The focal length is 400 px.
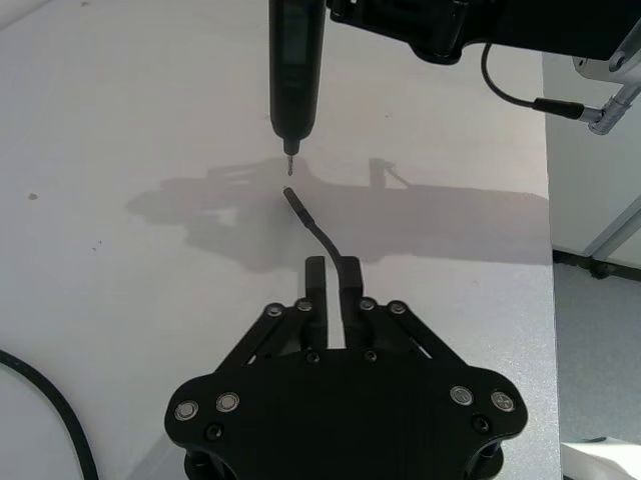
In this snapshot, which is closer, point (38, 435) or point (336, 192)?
point (38, 435)

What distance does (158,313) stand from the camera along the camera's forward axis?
236 millimetres

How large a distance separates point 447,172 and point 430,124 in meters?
0.068

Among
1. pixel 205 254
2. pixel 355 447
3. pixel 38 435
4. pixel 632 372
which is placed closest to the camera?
pixel 355 447

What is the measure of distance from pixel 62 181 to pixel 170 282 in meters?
0.125

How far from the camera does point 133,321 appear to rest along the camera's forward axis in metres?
0.231

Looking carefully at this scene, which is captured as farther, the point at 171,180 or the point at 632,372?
the point at 632,372

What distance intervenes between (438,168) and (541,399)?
0.651 ft

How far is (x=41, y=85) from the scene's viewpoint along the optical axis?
0.348 meters

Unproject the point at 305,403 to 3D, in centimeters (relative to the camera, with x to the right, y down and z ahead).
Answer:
(-0.4, 4.2, 10.3)

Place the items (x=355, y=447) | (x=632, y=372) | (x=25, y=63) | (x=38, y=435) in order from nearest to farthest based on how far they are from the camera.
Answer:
(x=355, y=447) → (x=38, y=435) → (x=25, y=63) → (x=632, y=372)

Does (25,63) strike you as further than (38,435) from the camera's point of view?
Yes

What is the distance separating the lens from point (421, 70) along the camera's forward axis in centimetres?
45.1

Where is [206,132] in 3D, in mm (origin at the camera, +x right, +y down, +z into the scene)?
(-98, -95, 342)

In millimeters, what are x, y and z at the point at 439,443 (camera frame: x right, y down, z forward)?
(29, 48, 93)

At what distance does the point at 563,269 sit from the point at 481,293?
1.463 meters

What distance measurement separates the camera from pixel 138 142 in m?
0.325

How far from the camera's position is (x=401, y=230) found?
0.298m

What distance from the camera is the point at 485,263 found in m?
0.290

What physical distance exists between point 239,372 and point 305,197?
0.208 metres

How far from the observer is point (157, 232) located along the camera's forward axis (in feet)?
0.889

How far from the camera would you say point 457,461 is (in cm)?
9.0

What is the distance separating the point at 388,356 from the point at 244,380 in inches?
1.65
